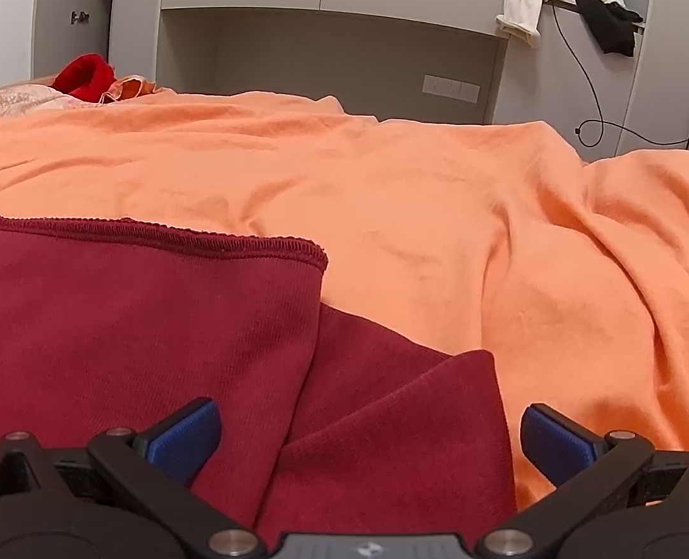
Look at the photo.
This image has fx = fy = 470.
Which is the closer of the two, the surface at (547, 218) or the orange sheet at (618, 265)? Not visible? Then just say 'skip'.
The orange sheet at (618, 265) sits closer.
